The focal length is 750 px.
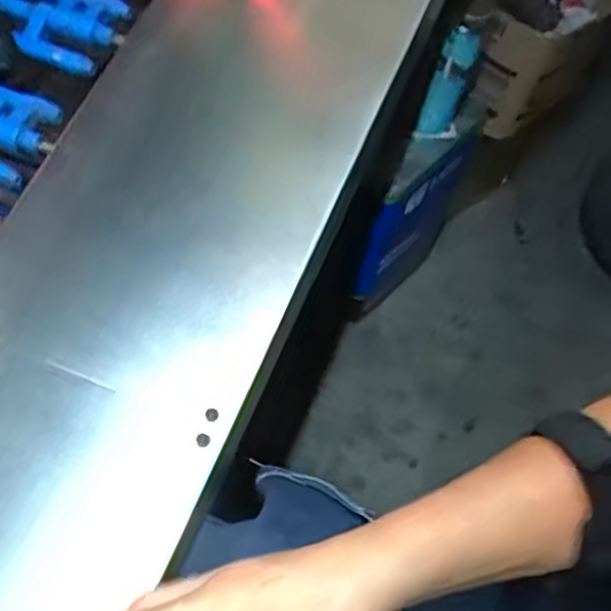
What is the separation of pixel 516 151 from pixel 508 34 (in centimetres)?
23.7

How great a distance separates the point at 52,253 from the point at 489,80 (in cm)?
108.3

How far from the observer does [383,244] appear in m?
1.385

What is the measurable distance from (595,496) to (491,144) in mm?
1265

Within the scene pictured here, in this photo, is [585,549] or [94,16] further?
[94,16]

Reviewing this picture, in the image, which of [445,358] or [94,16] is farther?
[445,358]

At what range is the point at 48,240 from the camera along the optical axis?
1.930 ft

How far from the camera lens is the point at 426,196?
1307mm

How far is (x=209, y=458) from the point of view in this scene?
19.50 inches

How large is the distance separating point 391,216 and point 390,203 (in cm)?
2.6

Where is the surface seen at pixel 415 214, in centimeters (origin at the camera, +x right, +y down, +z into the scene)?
(17.9, -14.0, 133.4)

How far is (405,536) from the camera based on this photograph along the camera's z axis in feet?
1.071

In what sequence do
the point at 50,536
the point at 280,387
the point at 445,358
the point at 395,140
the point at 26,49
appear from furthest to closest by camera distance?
the point at 445,358
the point at 280,387
the point at 395,140
the point at 26,49
the point at 50,536

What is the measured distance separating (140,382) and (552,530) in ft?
0.984

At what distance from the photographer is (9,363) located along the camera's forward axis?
52.3 centimetres

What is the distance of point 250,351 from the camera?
1.809 ft

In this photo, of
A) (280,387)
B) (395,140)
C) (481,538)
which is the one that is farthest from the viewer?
(280,387)

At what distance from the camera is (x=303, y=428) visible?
1.334 m

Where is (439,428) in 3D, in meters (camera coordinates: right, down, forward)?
(0.263, 0.252, 1.494)

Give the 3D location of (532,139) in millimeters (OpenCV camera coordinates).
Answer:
(445, -314, 1641)

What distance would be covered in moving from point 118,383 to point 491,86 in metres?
1.143

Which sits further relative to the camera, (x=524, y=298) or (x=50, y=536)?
(x=524, y=298)

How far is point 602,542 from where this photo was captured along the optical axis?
0.346 metres
